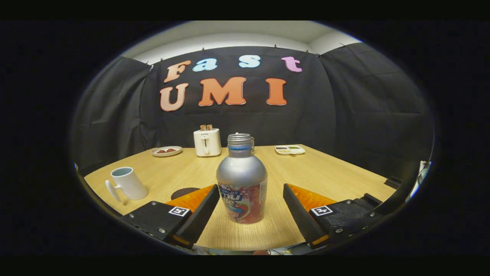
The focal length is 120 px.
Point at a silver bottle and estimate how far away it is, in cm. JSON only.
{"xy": [241, 180], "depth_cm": 14.4}
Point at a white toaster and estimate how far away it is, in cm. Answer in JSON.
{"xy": [207, 142], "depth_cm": 67.5}
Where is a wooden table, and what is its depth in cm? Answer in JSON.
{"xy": [329, 172], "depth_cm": 34.6}
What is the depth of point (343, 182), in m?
0.261
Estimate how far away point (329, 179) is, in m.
0.297
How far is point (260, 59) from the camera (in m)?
0.811
